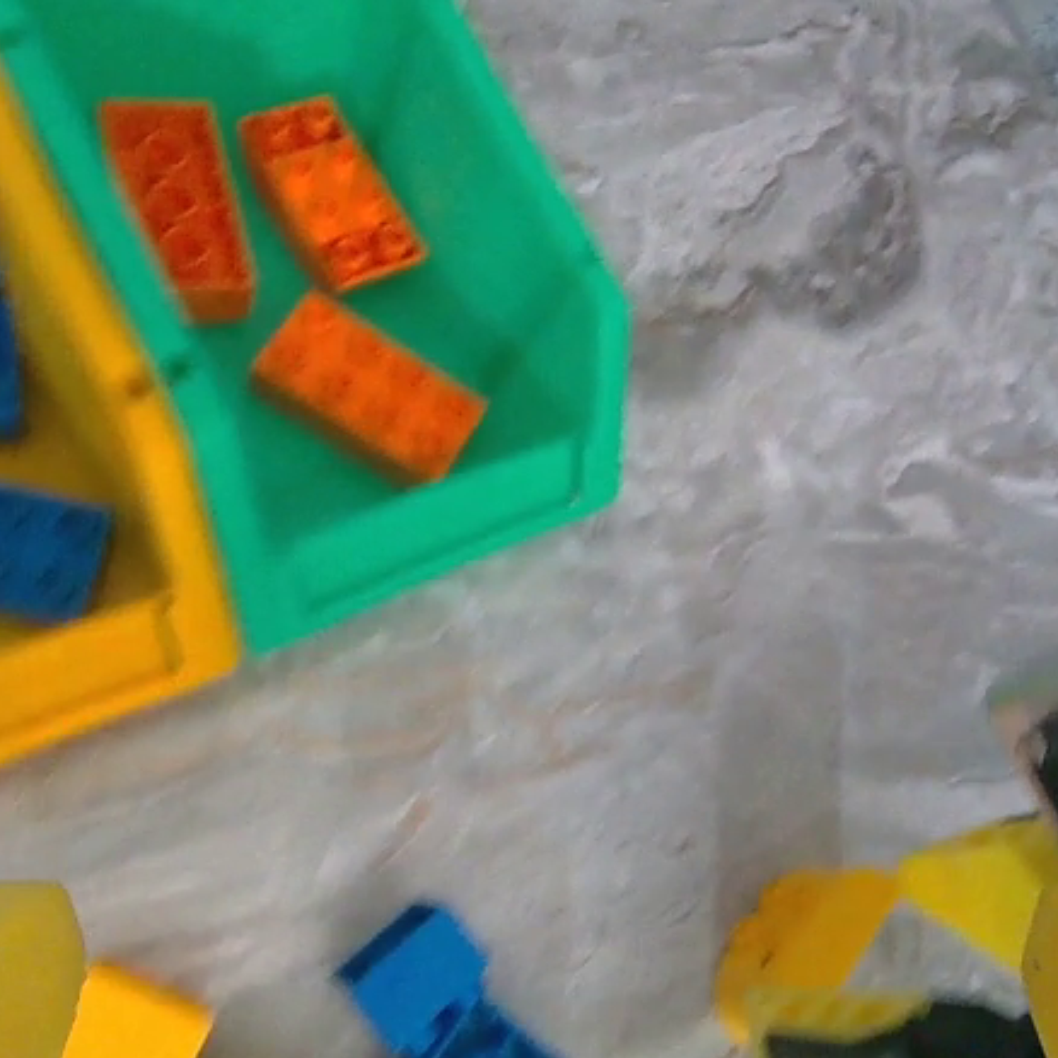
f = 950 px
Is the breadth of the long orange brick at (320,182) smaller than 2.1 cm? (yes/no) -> no
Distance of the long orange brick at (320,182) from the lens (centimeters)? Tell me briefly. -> Somewhere near 29.6 cm.
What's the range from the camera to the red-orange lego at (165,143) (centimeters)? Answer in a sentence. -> It's roughly 27.9 cm from the lens.
